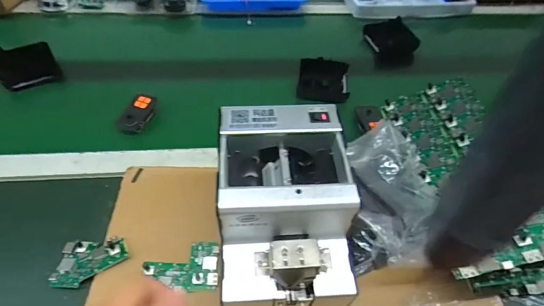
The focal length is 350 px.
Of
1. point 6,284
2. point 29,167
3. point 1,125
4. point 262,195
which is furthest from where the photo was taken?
point 1,125

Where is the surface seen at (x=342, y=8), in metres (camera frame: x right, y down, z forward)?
(0.172, -0.353, 0.846)

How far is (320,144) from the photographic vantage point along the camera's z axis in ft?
1.196

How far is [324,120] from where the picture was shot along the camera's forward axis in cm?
35.2

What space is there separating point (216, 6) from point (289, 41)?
231 mm

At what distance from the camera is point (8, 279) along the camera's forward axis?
0.384 meters

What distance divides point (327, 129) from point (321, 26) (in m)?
0.618

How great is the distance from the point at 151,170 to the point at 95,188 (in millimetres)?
75

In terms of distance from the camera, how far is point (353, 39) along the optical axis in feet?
2.829

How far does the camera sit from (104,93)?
711 millimetres

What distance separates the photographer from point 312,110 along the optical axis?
360 millimetres

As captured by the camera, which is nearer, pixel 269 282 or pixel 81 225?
pixel 269 282

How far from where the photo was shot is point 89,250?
0.404m

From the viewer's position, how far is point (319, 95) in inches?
24.03

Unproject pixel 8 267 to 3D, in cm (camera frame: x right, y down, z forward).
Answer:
(-30.0, 13.0, 39.3)

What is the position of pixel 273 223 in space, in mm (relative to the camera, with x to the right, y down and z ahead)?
(1, 69, 341)

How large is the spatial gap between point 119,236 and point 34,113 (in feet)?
1.322

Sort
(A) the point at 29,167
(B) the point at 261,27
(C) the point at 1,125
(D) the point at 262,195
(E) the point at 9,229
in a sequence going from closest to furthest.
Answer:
(D) the point at 262,195
(E) the point at 9,229
(A) the point at 29,167
(C) the point at 1,125
(B) the point at 261,27

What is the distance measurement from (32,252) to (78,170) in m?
0.123

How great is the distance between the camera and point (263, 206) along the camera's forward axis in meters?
0.291

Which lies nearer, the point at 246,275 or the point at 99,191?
the point at 246,275

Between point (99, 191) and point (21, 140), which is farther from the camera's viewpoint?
point (21, 140)

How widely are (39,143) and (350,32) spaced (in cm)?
73.4
